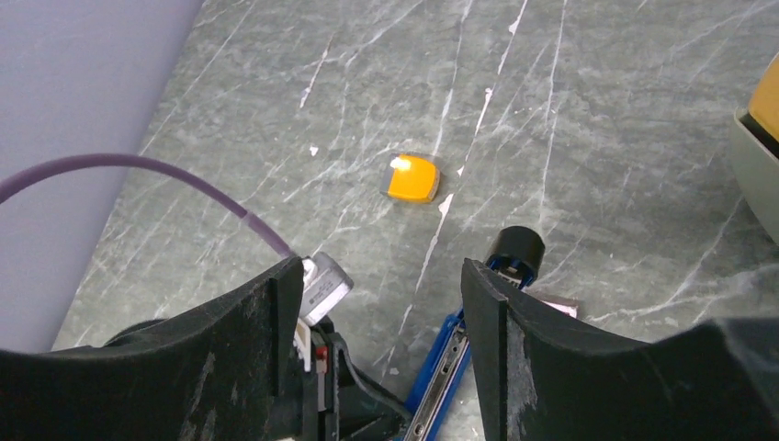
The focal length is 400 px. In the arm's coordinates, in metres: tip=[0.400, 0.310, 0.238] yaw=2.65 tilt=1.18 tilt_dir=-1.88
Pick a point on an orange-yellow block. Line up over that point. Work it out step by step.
Orange-yellow block: at (412, 175)
Where the gripper would land: (493, 304)
Error right in the image: about -0.064 m
Error up in the image: about 0.122 m
Image right, in the arm's axes = (cos(yaw), sin(yaw)) = (cos(2.65), sin(2.65)) = (-0.882, 0.472)
Image up, in the arm's axes = (-sin(yaw), cos(yaw)) = (-0.472, -0.882)
Move = error right * image right + error up * image up = -0.064 * (-0.882, 0.472) + 0.122 * (-0.472, -0.882) = (-0.001, -0.138) m
New position = tip + move = (0.400, 0.310) + (-0.001, -0.138) = (0.399, 0.172) m
Length of the move = sqrt((-0.001)^2 + (-0.138)^2) = 0.138 m
Already lined up (within 0.02 m)? 0.138 >= 0.02, so no
